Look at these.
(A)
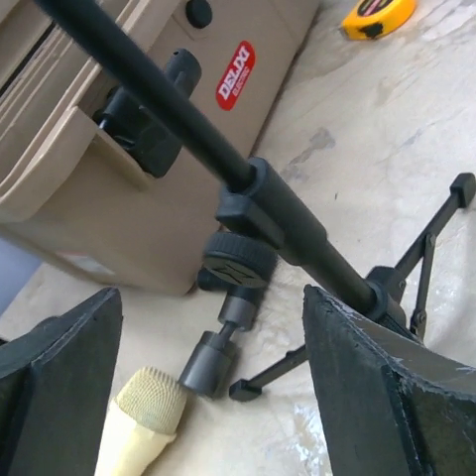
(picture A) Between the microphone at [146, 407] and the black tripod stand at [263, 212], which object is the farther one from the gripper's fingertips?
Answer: the microphone
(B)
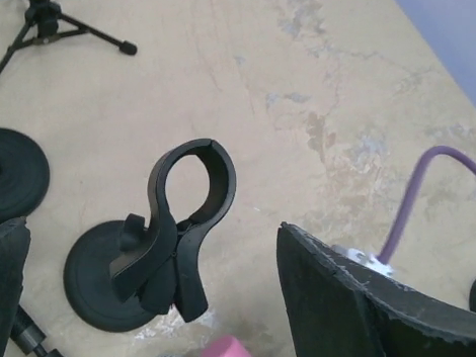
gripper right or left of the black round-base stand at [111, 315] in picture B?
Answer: right
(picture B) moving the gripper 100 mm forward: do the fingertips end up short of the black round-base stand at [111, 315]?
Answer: no
